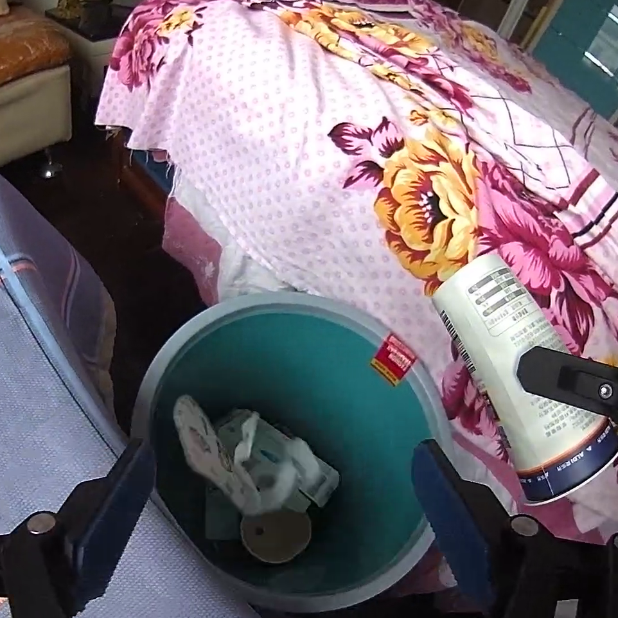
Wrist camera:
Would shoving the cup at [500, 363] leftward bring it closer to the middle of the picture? yes
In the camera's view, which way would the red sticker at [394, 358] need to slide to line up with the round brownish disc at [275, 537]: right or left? left
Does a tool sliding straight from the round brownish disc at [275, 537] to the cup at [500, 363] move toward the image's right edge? yes
